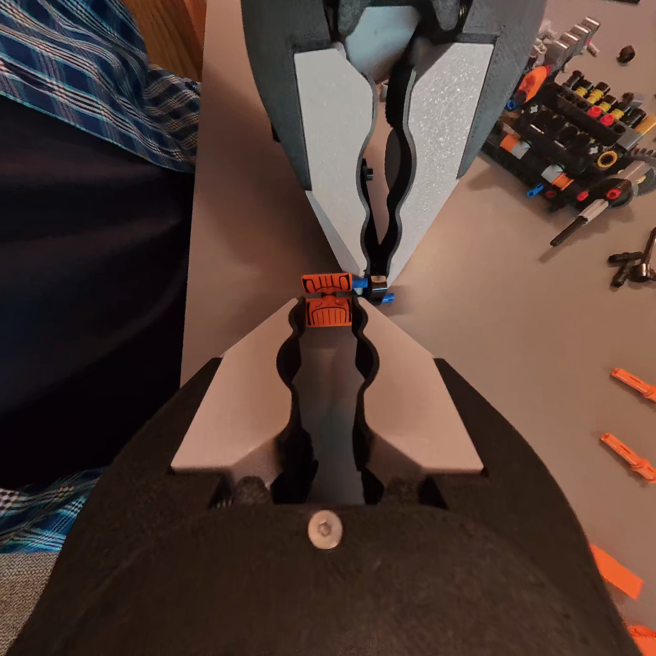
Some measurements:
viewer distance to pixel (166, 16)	54 cm
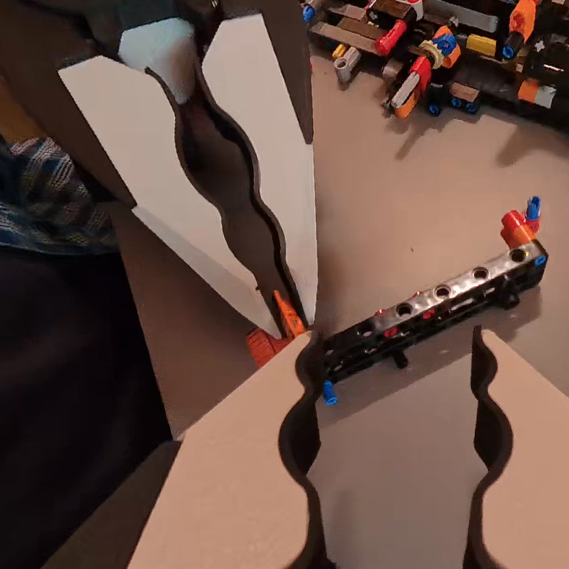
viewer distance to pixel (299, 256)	19 cm
